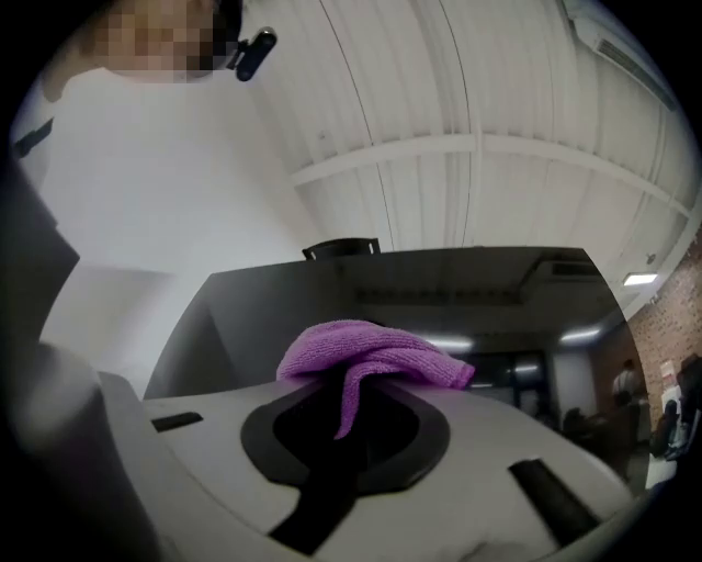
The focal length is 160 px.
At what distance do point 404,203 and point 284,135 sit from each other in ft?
3.915

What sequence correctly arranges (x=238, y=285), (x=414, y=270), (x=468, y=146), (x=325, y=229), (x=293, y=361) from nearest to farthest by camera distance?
(x=293, y=361), (x=414, y=270), (x=238, y=285), (x=468, y=146), (x=325, y=229)

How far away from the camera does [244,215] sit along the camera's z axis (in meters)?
0.857

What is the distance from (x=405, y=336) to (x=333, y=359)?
1.85 inches

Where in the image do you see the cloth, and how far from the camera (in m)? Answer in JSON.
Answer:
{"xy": [371, 355], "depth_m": 0.096}

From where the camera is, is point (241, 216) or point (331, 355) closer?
point (331, 355)

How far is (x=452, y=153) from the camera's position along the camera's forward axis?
930 millimetres

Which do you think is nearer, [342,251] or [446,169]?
[342,251]

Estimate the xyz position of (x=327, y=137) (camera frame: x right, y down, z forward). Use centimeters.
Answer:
(-19.7, -113.4, 105.3)

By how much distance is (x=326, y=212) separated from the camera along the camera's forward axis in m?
1.589

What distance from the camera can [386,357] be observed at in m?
0.095

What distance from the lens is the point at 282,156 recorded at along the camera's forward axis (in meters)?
1.091

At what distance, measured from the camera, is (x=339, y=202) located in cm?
148.0

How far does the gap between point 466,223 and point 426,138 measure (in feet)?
2.733

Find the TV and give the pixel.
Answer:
(462, 295)

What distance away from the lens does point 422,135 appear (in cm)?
90.3

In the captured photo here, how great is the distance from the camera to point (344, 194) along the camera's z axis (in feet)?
4.628

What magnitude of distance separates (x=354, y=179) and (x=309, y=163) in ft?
1.389

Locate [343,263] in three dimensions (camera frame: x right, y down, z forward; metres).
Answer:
(-0.017, -0.034, 0.316)
